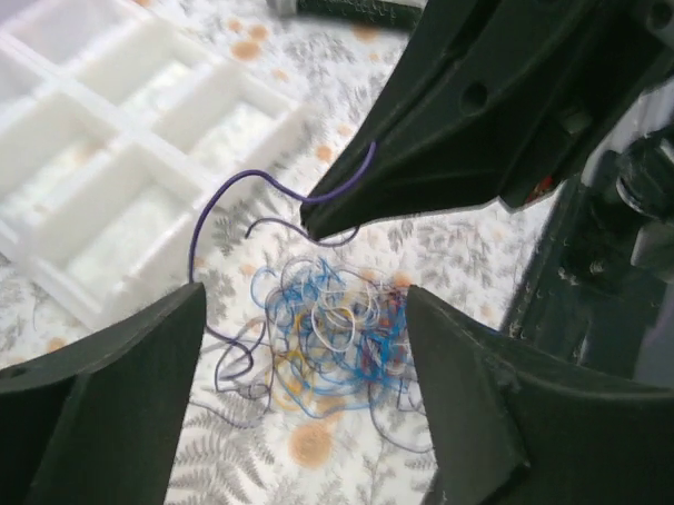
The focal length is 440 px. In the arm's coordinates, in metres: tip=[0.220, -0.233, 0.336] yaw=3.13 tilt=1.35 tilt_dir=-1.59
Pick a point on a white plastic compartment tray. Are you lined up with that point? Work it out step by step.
White plastic compartment tray: at (107, 124)
Spot straight below the gripper: (299, 405)
Gap right in the image ~ -0.217 m
Gap up in the image ~ 0.282 m
Image right, in the arm's axes = (cos(yaw), sin(yaw)) = (cos(3.13), sin(3.13)) = (-1.000, 0.012)
Image up, in the arm's axes = (-sin(yaw), cos(yaw)) = (-0.012, -1.000)
Move = gap right * image right + gap up * image up = -0.217 * (-1.000, 0.012) + 0.282 * (-0.012, -1.000) = (0.214, -0.285) m
Target = tip + move = (0.220, -0.233) + (0.214, -0.285) = (0.434, -0.518) m
Distance to move = sqrt(0.214**2 + (-0.285)**2) = 0.356 m
Lined up (within 0.02 m)? 0.356 >= 0.02, so no
